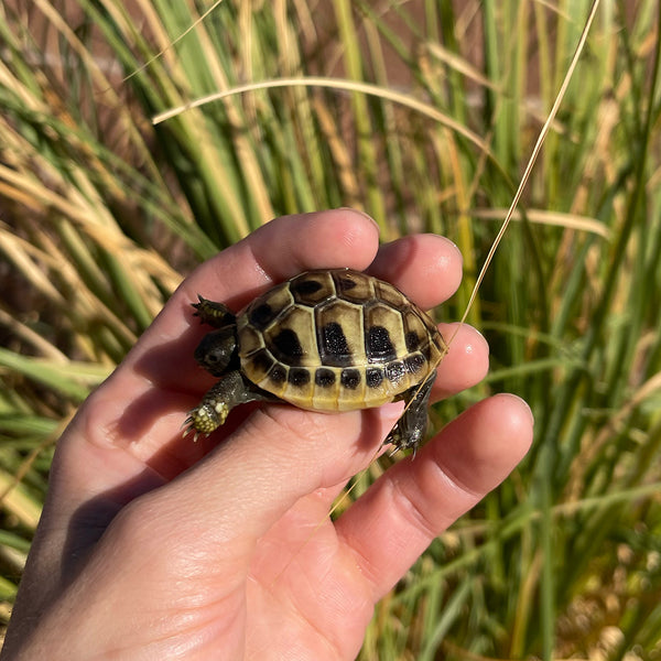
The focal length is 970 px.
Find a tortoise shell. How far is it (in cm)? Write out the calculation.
Pixel: (337, 342)
Endpoints: (238, 337), (445, 346)
Size in pixels = sqrt((445 - 238)^2 + (346 - 337)^2) = 207 px
Physical size: about 4.7 cm
Depth = focal length * physical size / size in pixels = 970 * 4.7 / 207 = 22.0 cm
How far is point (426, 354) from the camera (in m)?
0.223
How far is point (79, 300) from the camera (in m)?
0.261
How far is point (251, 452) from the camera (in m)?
0.190
